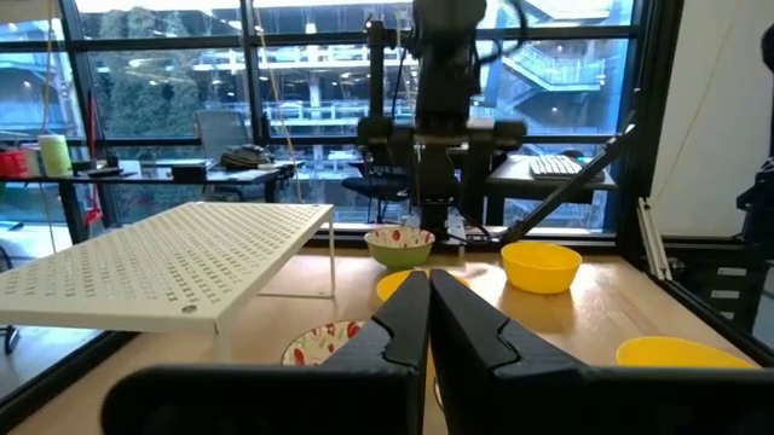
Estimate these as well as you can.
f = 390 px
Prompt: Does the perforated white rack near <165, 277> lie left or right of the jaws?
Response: left

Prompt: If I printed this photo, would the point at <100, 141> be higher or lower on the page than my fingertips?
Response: higher

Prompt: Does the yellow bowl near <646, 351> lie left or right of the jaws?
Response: right

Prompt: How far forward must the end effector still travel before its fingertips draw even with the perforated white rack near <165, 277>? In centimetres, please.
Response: 17.8

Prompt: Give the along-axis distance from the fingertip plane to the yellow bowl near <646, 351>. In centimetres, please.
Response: 21.7

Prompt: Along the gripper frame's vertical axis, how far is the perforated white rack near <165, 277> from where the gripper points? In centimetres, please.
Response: 9.2 down

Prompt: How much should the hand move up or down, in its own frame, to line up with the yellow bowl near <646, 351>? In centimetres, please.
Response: 19.3 down

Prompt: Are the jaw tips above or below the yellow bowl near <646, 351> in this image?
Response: above

